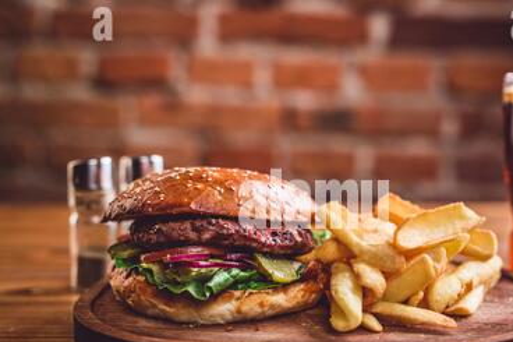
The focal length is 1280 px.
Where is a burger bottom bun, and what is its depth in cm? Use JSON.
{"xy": [218, 305], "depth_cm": 69.2}
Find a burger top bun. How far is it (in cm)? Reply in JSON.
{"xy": [212, 196], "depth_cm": 71.5}
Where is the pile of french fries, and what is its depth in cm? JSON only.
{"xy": [406, 264], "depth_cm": 72.0}
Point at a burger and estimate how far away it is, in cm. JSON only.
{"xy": [215, 246], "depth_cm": 71.4}
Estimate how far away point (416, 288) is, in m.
0.698
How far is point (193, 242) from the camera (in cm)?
71.0
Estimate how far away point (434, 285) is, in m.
0.708
